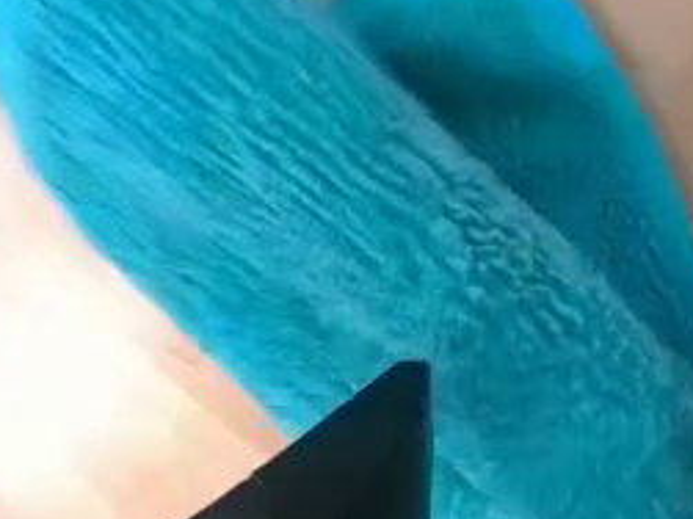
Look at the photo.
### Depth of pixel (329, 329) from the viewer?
roughly 0.141 m

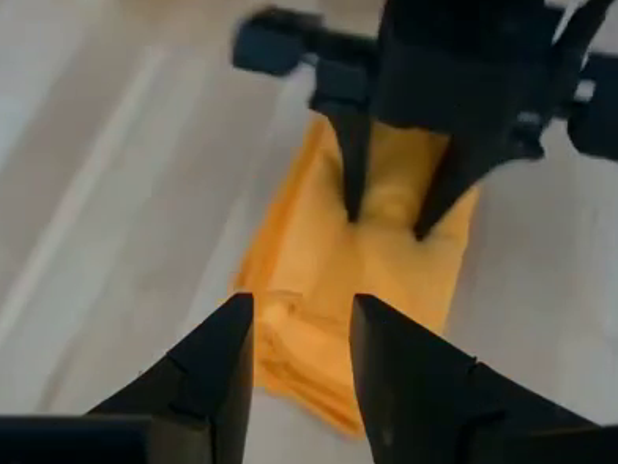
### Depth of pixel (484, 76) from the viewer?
roughly 0.180 m

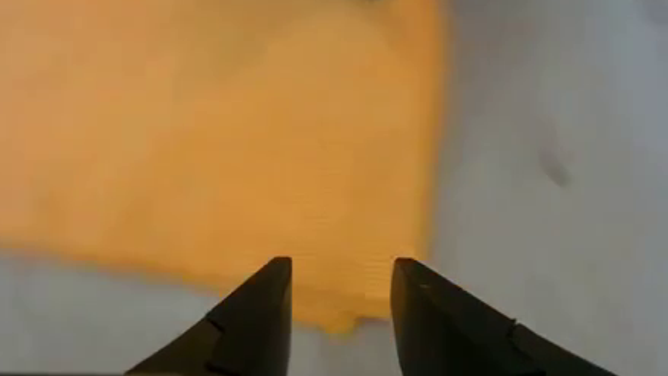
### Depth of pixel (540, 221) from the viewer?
roughly 0.172 m

